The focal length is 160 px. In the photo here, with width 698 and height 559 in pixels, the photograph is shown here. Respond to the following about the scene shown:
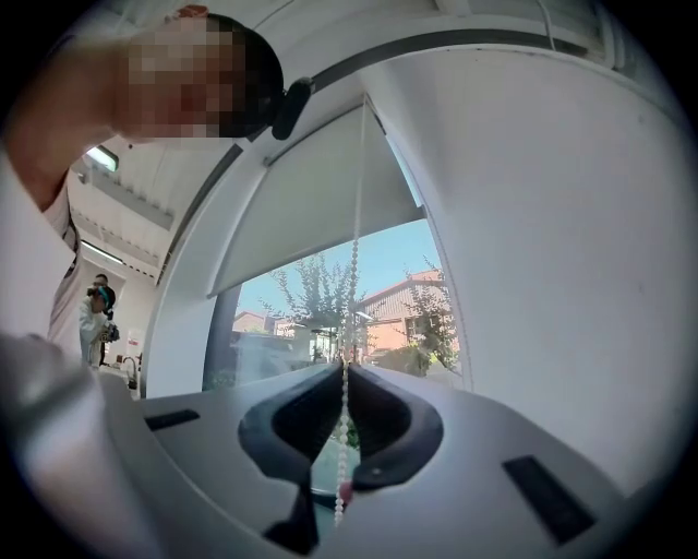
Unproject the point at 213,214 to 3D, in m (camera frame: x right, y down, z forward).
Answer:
(-0.658, -0.325, 0.624)

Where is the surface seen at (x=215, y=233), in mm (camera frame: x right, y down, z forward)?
(-633, -231, 630)

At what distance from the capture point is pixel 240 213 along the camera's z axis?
0.759 metres

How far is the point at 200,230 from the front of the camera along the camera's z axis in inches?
22.15

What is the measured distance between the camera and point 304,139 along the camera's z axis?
2.725 ft

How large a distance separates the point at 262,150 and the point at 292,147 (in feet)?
0.843

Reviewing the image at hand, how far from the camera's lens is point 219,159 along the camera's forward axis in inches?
38.28

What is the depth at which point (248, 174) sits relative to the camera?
82.5 centimetres

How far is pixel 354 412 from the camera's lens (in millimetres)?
89

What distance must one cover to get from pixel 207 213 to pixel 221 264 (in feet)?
0.872

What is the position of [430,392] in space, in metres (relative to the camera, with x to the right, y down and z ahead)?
(0.039, 0.054, 0.067)

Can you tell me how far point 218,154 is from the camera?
926 millimetres

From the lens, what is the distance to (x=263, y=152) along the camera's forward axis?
90.7cm

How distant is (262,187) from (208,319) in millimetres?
724

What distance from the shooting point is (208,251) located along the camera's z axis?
0.593m
